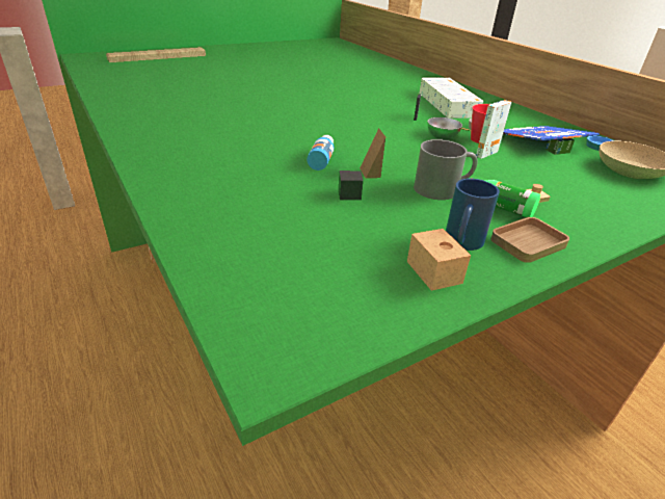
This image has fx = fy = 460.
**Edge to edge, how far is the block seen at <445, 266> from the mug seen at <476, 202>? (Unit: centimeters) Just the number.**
1.9

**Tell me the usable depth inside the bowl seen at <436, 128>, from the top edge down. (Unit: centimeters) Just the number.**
3.2

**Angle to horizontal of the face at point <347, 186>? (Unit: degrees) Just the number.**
90

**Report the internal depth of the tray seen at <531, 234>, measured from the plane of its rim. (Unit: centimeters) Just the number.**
1.4

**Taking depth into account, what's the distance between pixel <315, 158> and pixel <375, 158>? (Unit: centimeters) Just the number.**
12.7

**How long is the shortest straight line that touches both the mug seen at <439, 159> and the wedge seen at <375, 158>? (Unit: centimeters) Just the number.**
7.2

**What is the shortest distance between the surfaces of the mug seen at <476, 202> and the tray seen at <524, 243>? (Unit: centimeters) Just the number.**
1.3

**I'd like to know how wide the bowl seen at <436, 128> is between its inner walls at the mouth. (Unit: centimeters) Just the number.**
8.4

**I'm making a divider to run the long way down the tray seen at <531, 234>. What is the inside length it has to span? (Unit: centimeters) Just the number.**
10.4

